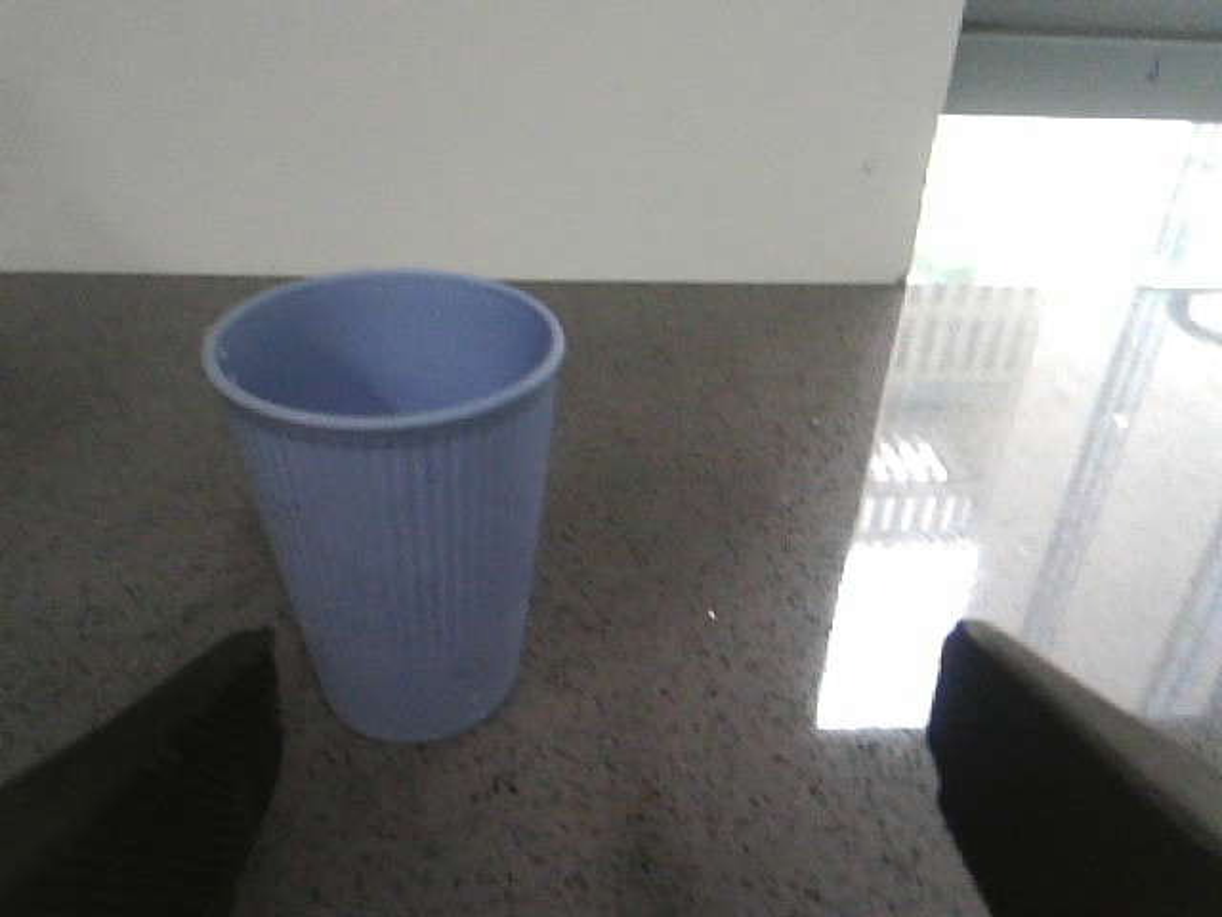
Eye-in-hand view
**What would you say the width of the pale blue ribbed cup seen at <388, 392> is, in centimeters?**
approximately 7.0 cm

